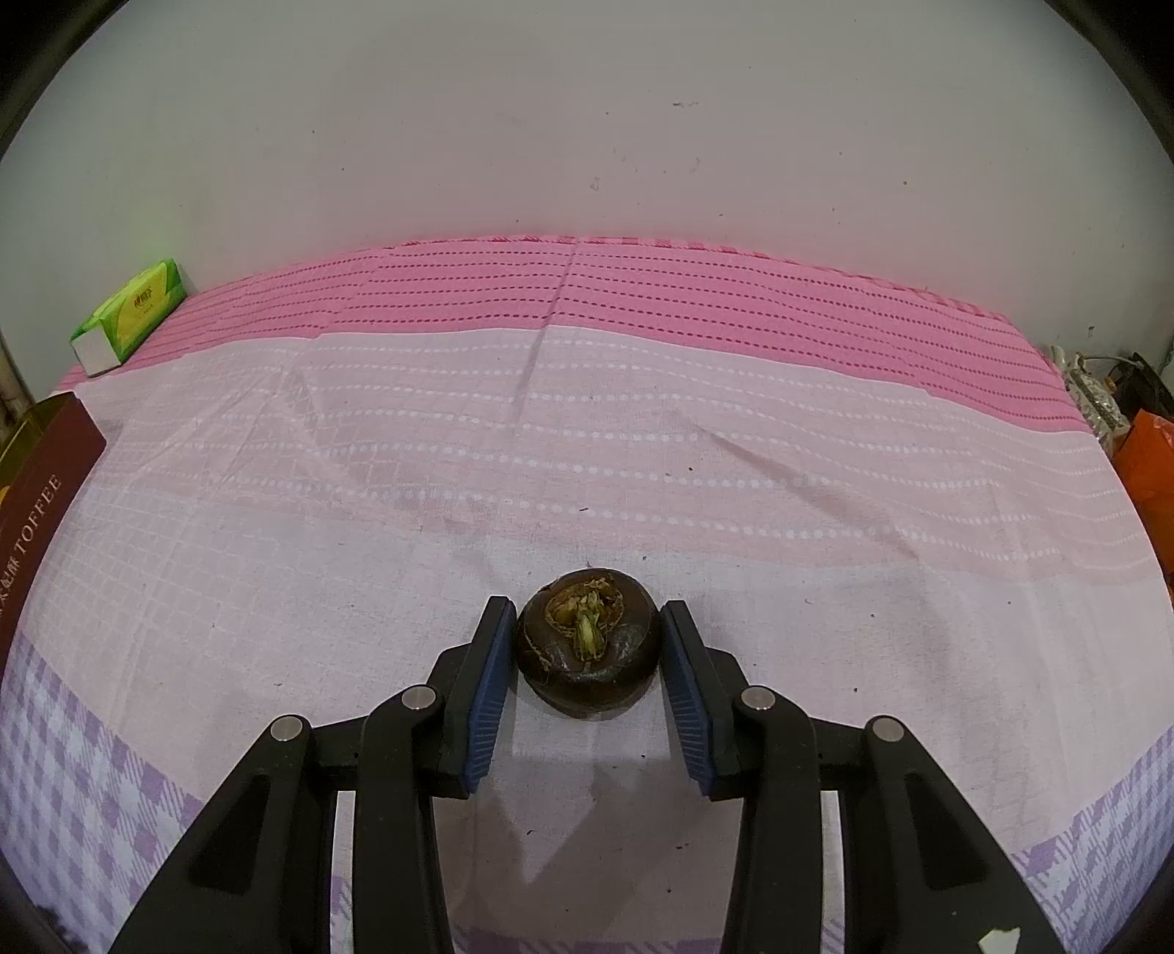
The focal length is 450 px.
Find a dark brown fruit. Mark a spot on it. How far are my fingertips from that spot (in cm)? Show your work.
Where the fingertips would meet: at (588, 621), depth ≈ 12.9 cm
Dark brown fruit: at (588, 630), depth ≈ 10.4 cm
Forward = object depth - fingertip depth = 10.4 - 12.9 = -2.5 cm
Right of the fingertips ≈ 0.0 cm
Down from the fingertips ≈ -0.5 cm
Straight-line distance = √(forward² + right² + down²) = √((-2.5)² + 0.0² + (-0.5)²) = 2.5 cm
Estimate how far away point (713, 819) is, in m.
0.089
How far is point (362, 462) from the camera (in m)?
0.164
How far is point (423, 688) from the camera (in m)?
0.078
